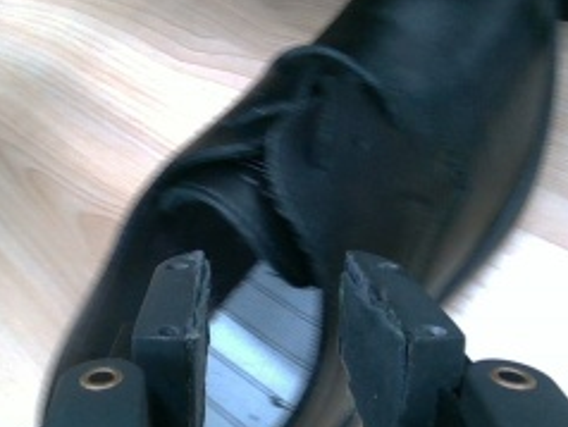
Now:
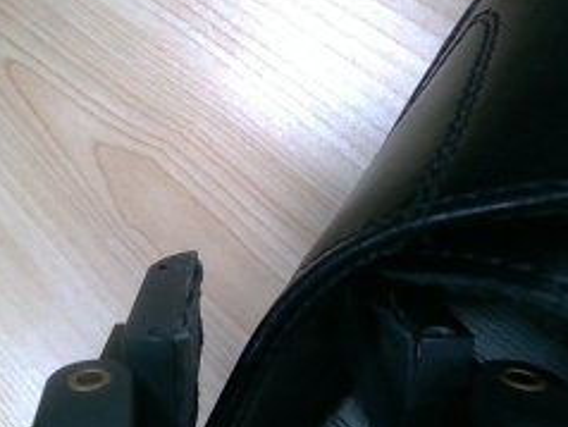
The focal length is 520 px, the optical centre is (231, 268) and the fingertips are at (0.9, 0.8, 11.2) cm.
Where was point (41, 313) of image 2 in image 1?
[39, 323]
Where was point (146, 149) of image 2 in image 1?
[111, 214]
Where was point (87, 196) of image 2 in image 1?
[73, 246]
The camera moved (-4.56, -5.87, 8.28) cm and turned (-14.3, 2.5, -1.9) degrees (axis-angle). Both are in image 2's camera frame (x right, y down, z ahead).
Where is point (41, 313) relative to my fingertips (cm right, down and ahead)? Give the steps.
In image 1: (39, 323)
Lens distortion: small
Corrected for the turn = (39, 323) rotated by (14.3, -2.5, 1.9) degrees = (12, 185)
Disparity in y = 185 - 313 = -128 px
Pixels from centre = 185 - 268 = -83 px
Depth = (focal length × move down - pixels from centre × move ahead) / disparity = (520 × (-5.87) - (-83) × 8.28) / (-128) = (-3052.4 - (-687.24)) / (-128) = -2365.16 / (-128) = 18.5 cm
Right of the camera = (x - centre x) × depth / focal length = (41 - 231) × 18.5 / 520 = -6.8 cm
Down from the camera = (y - centre y) × depth / focal length = (313 - 268) × 18.5 / 520 = 1.6 cm
From the fingertips = (right, down, depth) - fingertips = (-6.8, 1.6, 18.5) - (0.9, 0.8, 11.2) = (-7.7, 0.8, 7.3) cm
Would closing now pinch that exact spot? no
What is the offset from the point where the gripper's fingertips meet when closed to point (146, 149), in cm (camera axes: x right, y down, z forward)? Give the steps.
In image 1: (111, 214)
Lens distortion: small
Corrected for the turn = (111, 214) rotated by (14.3, -2.5, 1.9) degrees = (83, 70)
Disparity in y = 70 - 149 = -79 px
Pixels from centre = 70 - 268 = -198 px
Depth = (focal length × move down - pixels from centre × move ahead) / disparity = (520 × (-5.87) - (-198) × 8.28) / (-79) = (-3052.4 - (-1639.44)) / (-79) = -1412.96 / (-79) = 17.9 cm
Right of the camera = (x - centre x) × depth / focal length = (146 - 231) × 17.9 / 520 = -2.9 cm
Down from the camera = (y - centre y) × depth / focal length = (149 - 268) × 17.9 / 520 = -4.1 cm
From the fingertips = (right, down, depth) - fingertips = (-2.9, -4.1, 17.9) - (0.9, 0.8, 11.2) = (-3.8, -4.9, 6.7) cm
Would closing now pinch that exact spot? no
